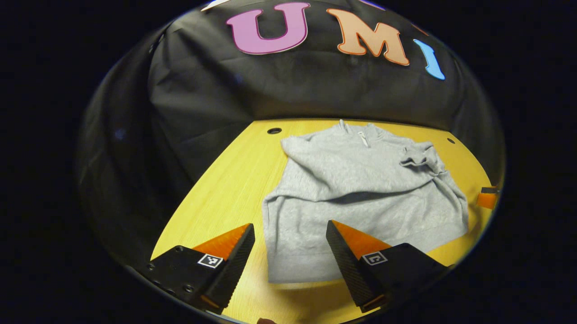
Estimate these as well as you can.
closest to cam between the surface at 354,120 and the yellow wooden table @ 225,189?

I'd say the yellow wooden table @ 225,189.

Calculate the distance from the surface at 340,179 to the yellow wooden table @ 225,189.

Roughly 23.3 cm.

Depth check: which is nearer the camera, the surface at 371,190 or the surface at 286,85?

The surface at 371,190 is the nearer one.

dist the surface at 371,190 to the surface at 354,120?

Roughly 45.1 cm in a straight line.

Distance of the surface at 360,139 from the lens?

I'd say 37.6 cm.

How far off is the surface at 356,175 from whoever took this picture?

Approximately 20.3 cm.

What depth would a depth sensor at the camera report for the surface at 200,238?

It's roughly 18.7 cm from the lens.

